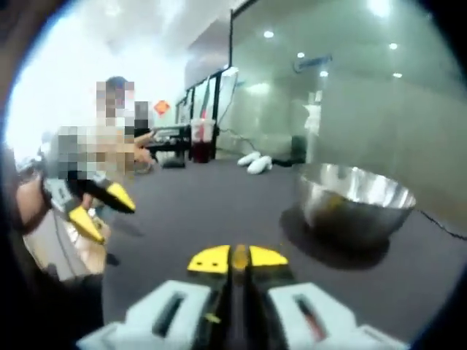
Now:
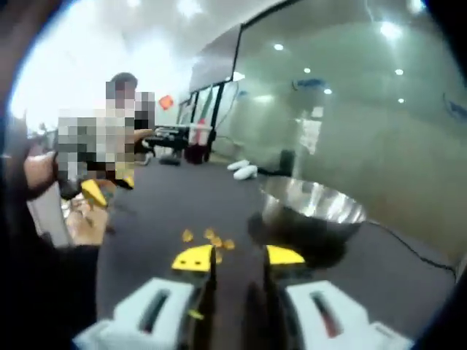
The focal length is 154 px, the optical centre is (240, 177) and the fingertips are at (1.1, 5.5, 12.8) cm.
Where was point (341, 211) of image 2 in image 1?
[385, 197]
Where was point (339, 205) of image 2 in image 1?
[381, 189]
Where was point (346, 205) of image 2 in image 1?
[388, 189]
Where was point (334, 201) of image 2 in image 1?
[374, 186]
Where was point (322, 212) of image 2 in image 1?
[364, 199]
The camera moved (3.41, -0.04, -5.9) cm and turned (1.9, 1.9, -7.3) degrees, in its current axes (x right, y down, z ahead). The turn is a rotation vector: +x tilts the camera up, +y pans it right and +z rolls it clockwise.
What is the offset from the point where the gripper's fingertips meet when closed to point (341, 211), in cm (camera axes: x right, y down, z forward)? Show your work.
In image 1: (385, 197)
Lens distortion: too large to triangulate
Depth ≈ 24.7 cm
Right of the camera ≈ 19.4 cm
Down from the camera ≈ 6.7 cm
From the fingertips = (right, down, depth) - fingertips = (19.4, 6.7, 24.7) - (1.1, 5.5, 12.8) = (18.3, 1.2, 11.9) cm
If I closed now, would that point be between the fingertips? no
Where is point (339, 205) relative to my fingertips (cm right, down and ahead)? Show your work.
In image 1: (381, 189)
Lens distortion: too large to triangulate
Depth ≈ 26.0 cm
Right of the camera ≈ 19.9 cm
Down from the camera ≈ 5.6 cm
From the fingertips = (right, down, depth) - fingertips = (19.9, 5.6, 26.0) - (1.1, 5.5, 12.8) = (18.8, 0.1, 13.2) cm
If I closed now, would that point be between the fingertips? no
